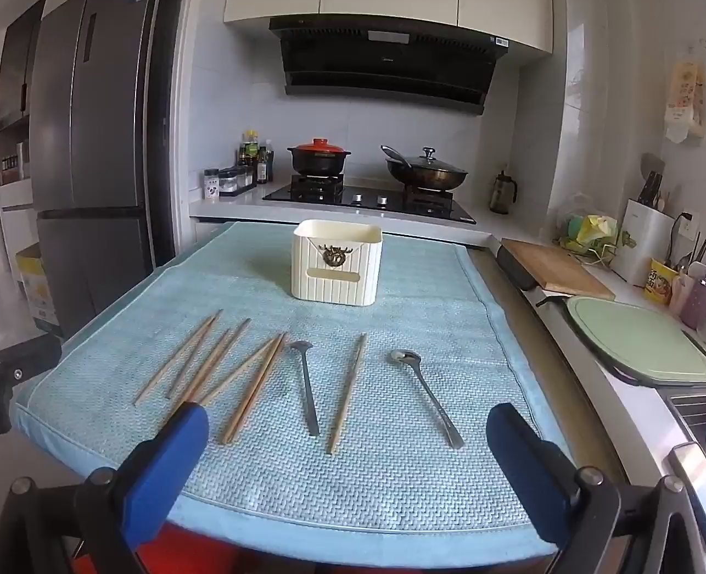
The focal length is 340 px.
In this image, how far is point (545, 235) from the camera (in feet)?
3.493

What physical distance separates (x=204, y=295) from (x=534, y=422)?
0.609 meters

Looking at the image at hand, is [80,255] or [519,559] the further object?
[80,255]

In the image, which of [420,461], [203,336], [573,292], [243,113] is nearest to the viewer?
[420,461]

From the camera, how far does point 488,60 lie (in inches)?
41.96

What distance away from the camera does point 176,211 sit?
1.017 metres

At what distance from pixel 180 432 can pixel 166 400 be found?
0.347 meters

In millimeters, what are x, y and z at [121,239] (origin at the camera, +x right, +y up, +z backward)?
(-899, 196, -1085)

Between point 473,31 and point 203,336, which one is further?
point 473,31

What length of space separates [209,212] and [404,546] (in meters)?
1.114

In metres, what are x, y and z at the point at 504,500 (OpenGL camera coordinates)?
(0.161, -0.221, -0.276)

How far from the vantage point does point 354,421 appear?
14.90 inches

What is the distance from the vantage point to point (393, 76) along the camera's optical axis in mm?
1207

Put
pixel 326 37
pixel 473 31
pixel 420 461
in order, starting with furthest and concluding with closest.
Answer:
1. pixel 326 37
2. pixel 473 31
3. pixel 420 461

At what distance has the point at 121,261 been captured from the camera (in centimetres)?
112.3

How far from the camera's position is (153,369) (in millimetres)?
409

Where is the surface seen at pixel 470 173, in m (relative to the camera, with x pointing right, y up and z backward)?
(0.556, 0.538, -1.468)

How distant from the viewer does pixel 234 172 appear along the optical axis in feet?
3.871

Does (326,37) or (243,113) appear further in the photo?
(243,113)

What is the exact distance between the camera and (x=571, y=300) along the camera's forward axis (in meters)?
0.566

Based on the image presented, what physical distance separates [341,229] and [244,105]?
1.090 meters

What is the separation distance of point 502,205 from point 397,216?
0.640 m

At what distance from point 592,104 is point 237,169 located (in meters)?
1.363
